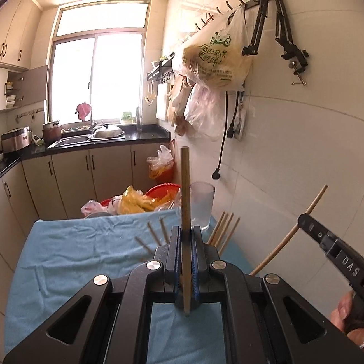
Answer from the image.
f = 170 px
Operator: For this image, is the camera closer to the red basin seen at column 164, row 187 or not, when compared with the sink seen at column 76, row 141? Write 1 for yes and 0 for no.
Robot: 1
Operator: the depth at pixel column 136, row 77?
Robot: About 1654 millimetres
Operator: Which one is more distant from the lens: the blue cloth seen at column 76, row 260 or pixel column 102, row 301?
Robot: The blue cloth seen at column 76, row 260
Operator: Roughly how far is the red basin seen at column 164, row 187 from the white tiled wall seen at column 314, row 140 in the actual scene?
Robot: About 847 millimetres
Operator: please estimate depth for the white tiled wall seen at column 314, row 140
Robot: About 322 millimetres
